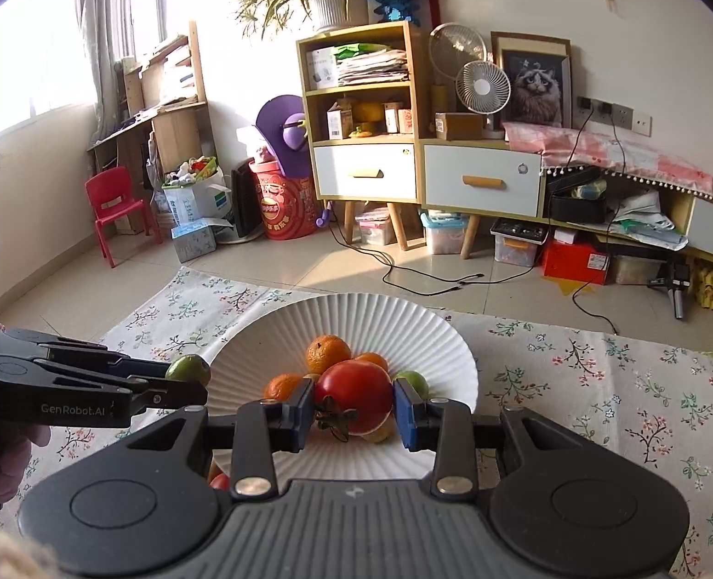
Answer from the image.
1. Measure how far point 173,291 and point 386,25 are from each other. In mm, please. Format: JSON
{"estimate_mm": 910}
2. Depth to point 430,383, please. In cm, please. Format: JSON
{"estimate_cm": 24.2}
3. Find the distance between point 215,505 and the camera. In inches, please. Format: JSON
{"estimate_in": 1.7}
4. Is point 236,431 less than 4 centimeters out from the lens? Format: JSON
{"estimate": false}
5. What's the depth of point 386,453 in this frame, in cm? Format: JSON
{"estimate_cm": 19.9}
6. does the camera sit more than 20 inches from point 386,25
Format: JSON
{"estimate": true}
